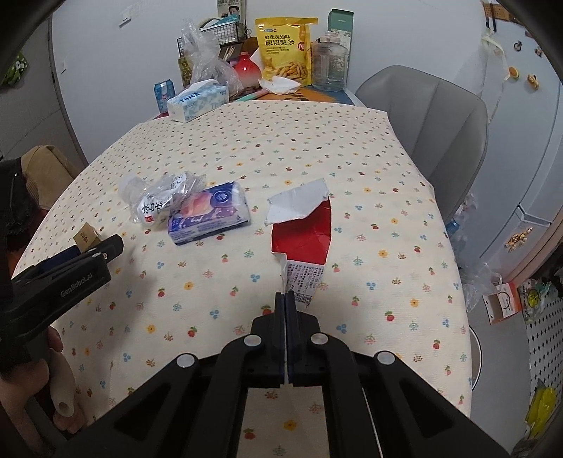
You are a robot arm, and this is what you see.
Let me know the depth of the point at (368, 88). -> 0.558 m
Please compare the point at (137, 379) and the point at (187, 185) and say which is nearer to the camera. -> The point at (137, 379)
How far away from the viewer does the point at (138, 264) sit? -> 0.173 m
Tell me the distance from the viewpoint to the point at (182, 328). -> 0.137 m
